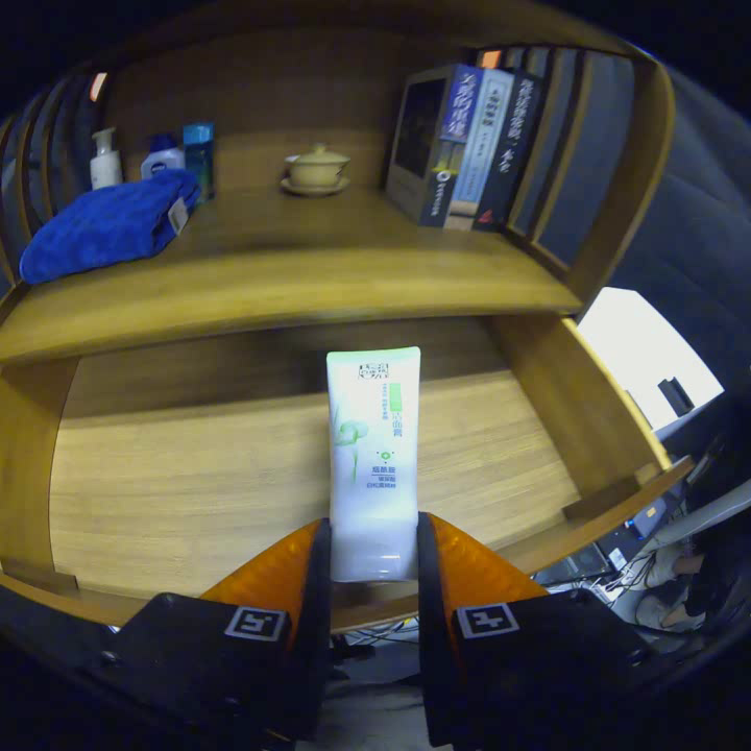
In the real world, how wide is the tube at (369, 377)? -> About 0.04 m.
How far does the camera sit from the tube at (369, 377)? -> About 0.15 m.
